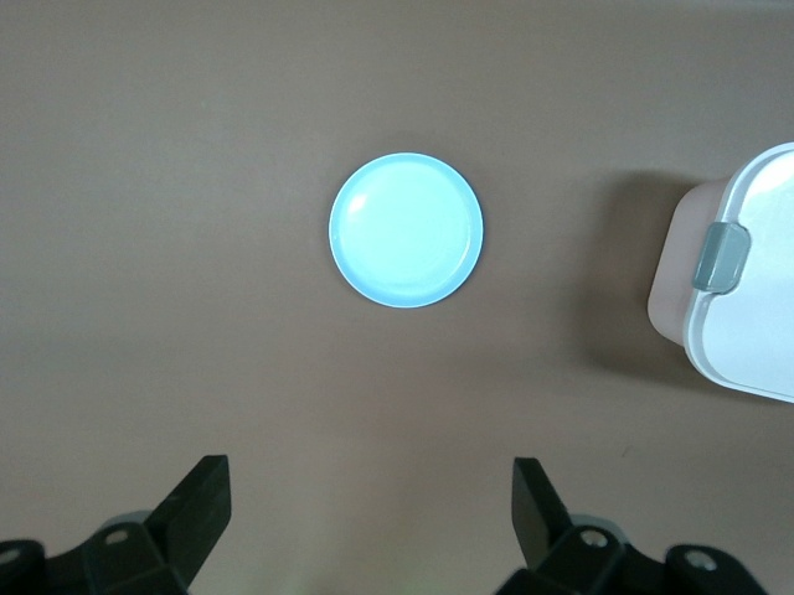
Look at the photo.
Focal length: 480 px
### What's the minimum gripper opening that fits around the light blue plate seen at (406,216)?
I'd estimate 18.5 cm.

